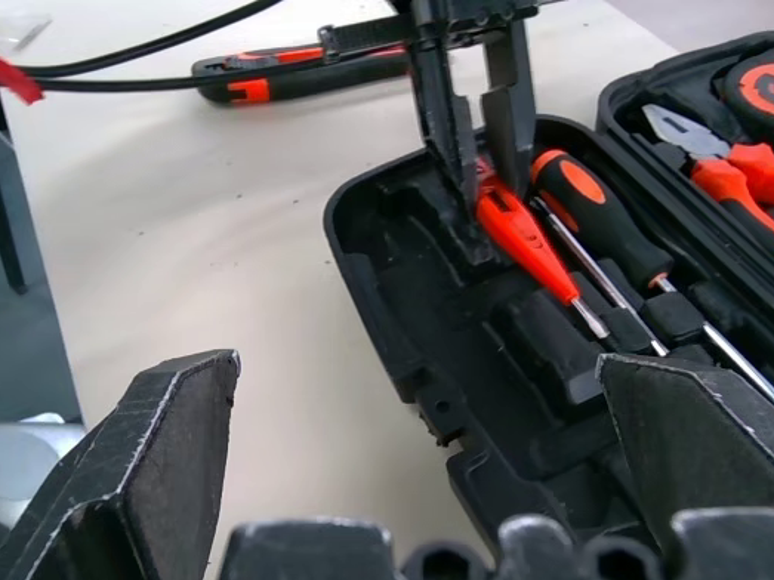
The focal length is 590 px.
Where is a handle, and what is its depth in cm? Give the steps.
Pixel: (570, 188)
Opposite edges: (581, 238), (619, 199)
Apparent size = √((619 − 581)² + (238 − 199)²) = 54 px
True size ≈ 2.3 cm
Distance from the camera = focal length × true size ÷ apparent size = 590 × 2.3 ÷ 54 = 25.1 cm
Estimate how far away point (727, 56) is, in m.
0.310
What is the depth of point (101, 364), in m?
0.253
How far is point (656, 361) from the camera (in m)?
0.089
